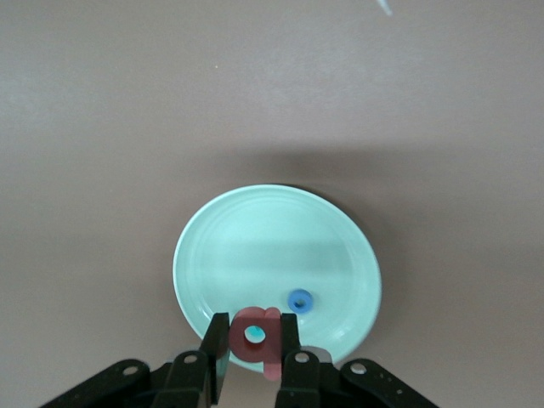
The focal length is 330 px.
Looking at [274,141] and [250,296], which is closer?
[274,141]

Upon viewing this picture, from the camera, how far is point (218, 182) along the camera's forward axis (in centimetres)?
31.7

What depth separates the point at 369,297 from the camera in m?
0.304

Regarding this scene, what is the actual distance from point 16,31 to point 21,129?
0.295ft

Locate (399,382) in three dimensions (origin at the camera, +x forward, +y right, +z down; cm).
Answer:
(10.2, 3.9, 5.5)

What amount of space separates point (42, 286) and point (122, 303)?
101mm

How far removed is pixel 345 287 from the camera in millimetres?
319

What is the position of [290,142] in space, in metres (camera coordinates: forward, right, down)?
(0.297, 0.014, -0.059)

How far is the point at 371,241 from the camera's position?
31.1 centimetres

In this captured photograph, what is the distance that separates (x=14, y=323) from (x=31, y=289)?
6.0 centimetres

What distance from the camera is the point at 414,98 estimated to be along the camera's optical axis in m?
0.273

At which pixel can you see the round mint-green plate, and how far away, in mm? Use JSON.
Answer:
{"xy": [254, 246], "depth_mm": 325}

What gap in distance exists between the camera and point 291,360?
0.378 ft

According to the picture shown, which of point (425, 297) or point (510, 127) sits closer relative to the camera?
point (510, 127)

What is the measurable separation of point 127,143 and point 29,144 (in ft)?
0.358

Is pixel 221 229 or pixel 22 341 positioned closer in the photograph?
pixel 221 229

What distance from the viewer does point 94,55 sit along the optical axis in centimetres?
30.1

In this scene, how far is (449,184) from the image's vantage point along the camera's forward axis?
28.7 cm
